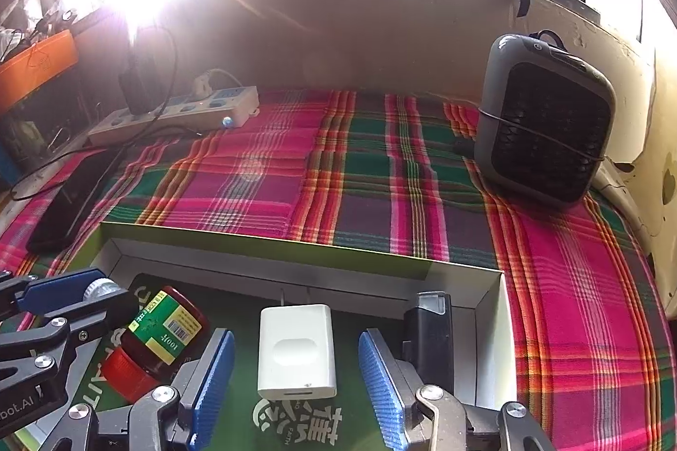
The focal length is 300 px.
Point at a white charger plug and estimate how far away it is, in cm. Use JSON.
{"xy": [296, 352], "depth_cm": 12.0}
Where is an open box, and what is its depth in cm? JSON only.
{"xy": [296, 252], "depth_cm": 14.3}
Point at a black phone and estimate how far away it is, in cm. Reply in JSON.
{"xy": [70, 201], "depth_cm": 24.7}
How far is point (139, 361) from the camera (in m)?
0.118
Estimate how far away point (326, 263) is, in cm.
14.2
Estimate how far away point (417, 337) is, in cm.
11.5
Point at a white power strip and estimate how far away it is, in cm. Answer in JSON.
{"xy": [180, 112], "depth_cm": 30.7}
